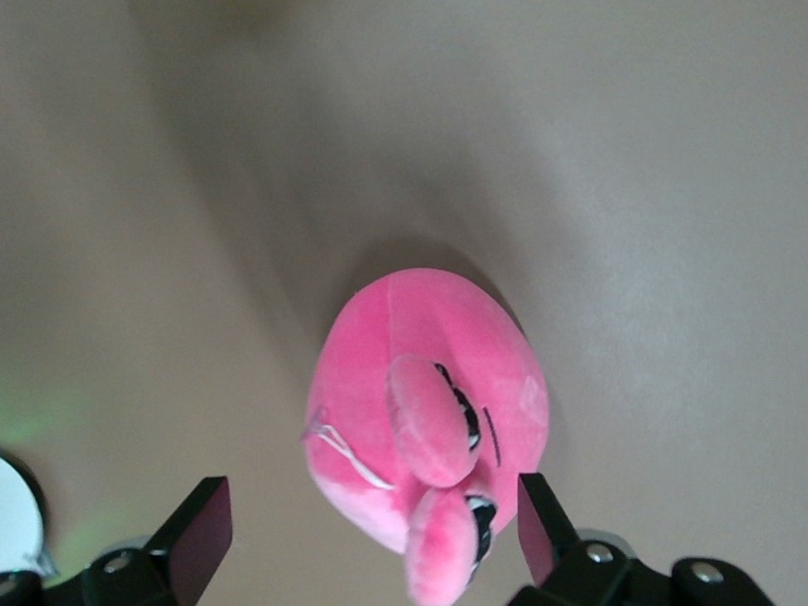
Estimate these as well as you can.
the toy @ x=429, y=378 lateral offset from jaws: Right: 2.1 centimetres
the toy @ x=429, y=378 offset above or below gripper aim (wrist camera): Up: 2.1 centimetres
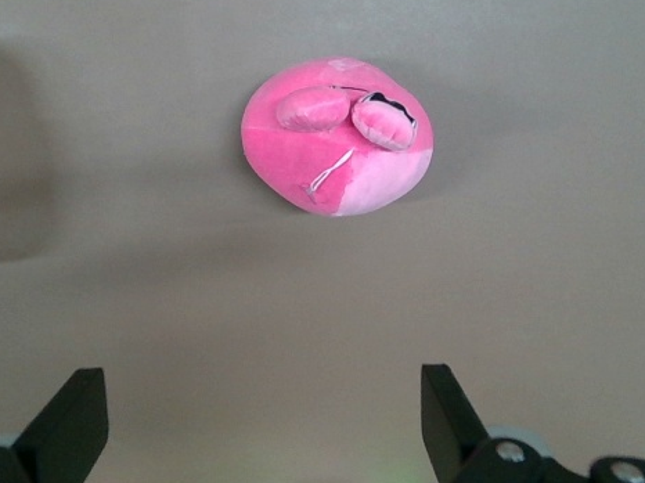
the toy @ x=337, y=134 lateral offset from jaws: Right: 4.5 centimetres
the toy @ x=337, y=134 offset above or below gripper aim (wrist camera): Up: 6.4 centimetres
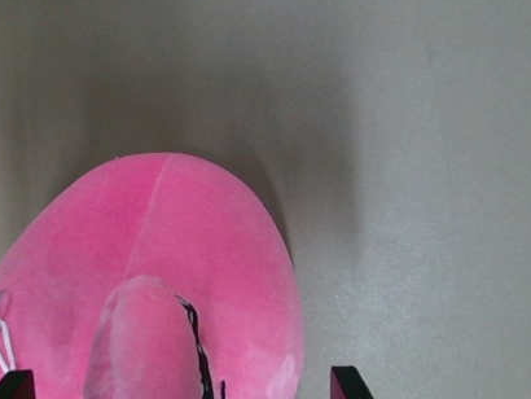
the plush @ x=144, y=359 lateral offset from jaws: Left: 0.9 centimetres
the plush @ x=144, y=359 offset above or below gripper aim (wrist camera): Up: 1.7 centimetres
